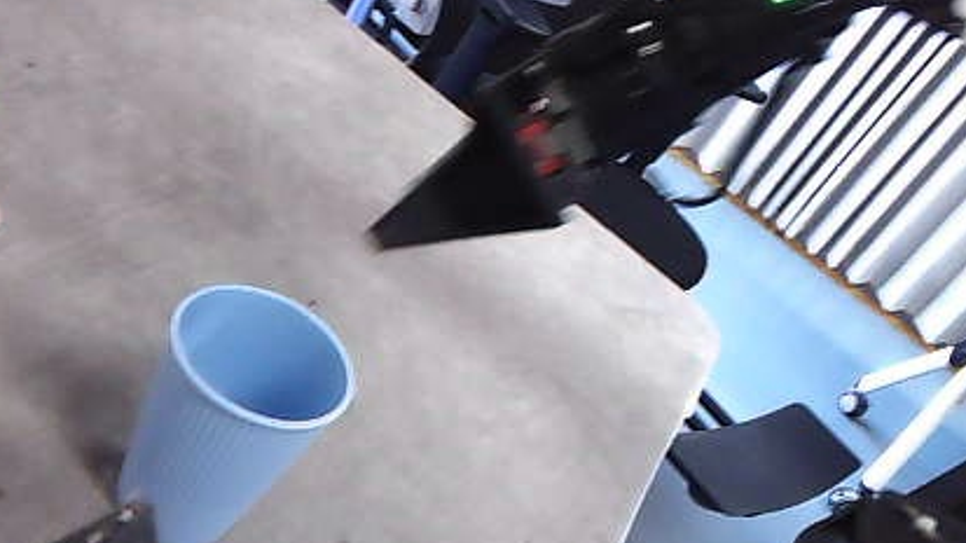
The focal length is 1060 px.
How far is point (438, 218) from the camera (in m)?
0.429
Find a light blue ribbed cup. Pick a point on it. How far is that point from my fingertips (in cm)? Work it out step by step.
Where the fingertips would meet: pixel (512, 532), depth ≈ 13.3 cm
Light blue ribbed cup: pixel (253, 375), depth ≈ 50.1 cm
Forward = object depth − fingertip depth = 50.1 − 13.3 = 36.8 cm
Right of the fingertips ≈ -12.2 cm
Down from the fingertips ≈ 0.0 cm
Distance = √(forward² + right² + down²) = √(36.8² + (-12.2)² + 0.0²) = 38.8 cm
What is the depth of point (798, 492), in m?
1.499
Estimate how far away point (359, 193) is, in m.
0.803
